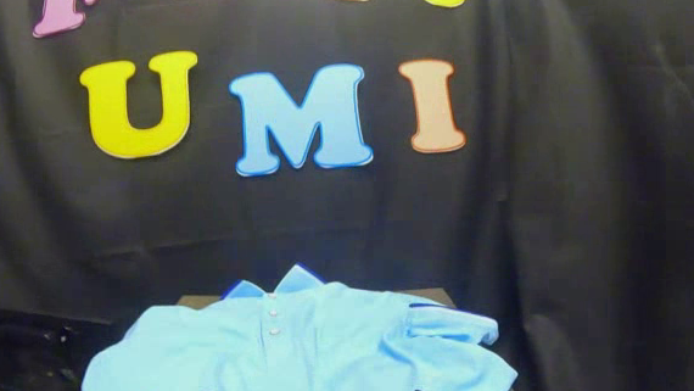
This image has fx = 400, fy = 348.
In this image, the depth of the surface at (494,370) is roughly 12.6 inches.
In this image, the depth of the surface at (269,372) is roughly 13.1 inches.
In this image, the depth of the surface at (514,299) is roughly 42.6 inches.
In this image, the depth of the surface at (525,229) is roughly 40.6 inches.
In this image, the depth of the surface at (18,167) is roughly 31.7 inches.
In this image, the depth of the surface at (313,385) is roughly 12.4 inches.
